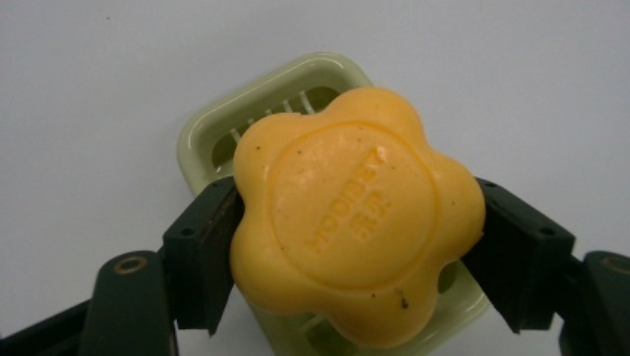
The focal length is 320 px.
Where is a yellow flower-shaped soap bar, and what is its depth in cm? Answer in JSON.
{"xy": [364, 203], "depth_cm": 6.7}
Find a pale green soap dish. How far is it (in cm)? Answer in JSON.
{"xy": [302, 85], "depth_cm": 14.3}
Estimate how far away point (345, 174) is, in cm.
6.9
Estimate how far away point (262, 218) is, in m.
0.070
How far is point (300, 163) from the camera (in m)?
0.070
